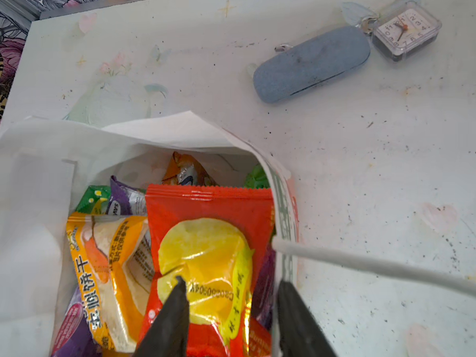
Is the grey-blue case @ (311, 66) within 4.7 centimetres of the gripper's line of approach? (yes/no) No.
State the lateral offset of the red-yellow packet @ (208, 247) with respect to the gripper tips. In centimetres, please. Left by 1 centimetre.
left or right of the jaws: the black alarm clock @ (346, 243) I can't tell, because I don't see any black alarm clock.
